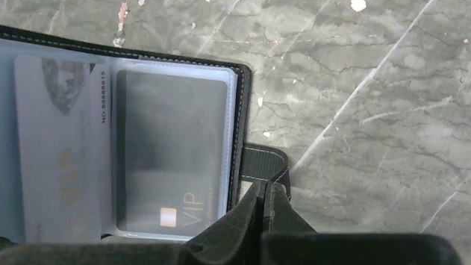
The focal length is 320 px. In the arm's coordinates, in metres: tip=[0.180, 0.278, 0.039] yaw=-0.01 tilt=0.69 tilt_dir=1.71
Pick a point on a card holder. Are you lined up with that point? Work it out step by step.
Card holder: at (33, 75)
Spot straight below the gripper: (277, 174)
Gap right in the image ≈ -0.088 m
Gap up in the image ≈ 0.051 m
Image right, in the arm's axes = (cos(yaw), sin(yaw)) = (cos(-0.01), sin(-0.01)) = (1.000, -0.010)
Image up, in the arm's axes = (-sin(yaw), cos(yaw)) = (0.010, 1.000)
Move = gap right × image right + gap up × image up = -0.088 × (1.000, -0.010) + 0.051 × (0.010, 1.000) = (-0.087, 0.052) m
New position = tip + move = (0.180, 0.278) + (-0.087, 0.052) = (0.093, 0.330) m
Distance to move = √((-0.087)² + 0.052²) = 0.101 m
Lined up (within 0.02 m)? 0.101 ≥ 0.02, so no
